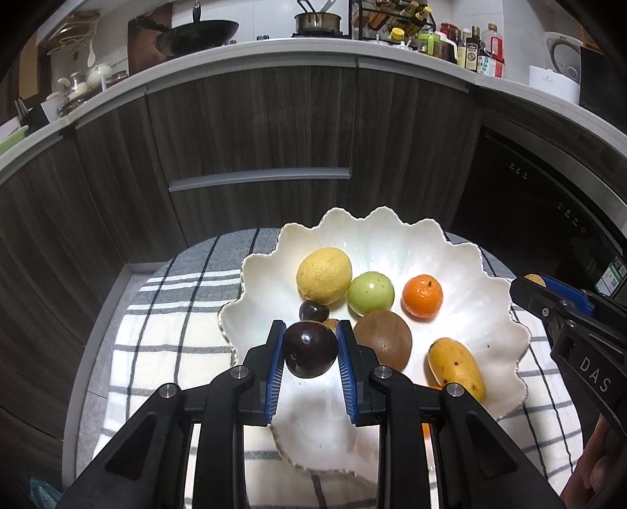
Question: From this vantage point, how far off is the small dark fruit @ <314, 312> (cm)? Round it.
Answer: 23

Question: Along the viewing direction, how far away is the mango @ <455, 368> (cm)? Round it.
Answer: 16

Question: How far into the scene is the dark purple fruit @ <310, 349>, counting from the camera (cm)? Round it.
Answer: 10

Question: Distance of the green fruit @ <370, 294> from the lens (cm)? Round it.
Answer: 22

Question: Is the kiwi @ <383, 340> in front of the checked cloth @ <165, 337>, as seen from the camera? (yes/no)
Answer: yes

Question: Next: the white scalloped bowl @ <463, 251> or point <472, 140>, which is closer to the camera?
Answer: white scalloped bowl @ <463, 251>

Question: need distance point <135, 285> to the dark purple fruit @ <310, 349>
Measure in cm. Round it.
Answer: 113

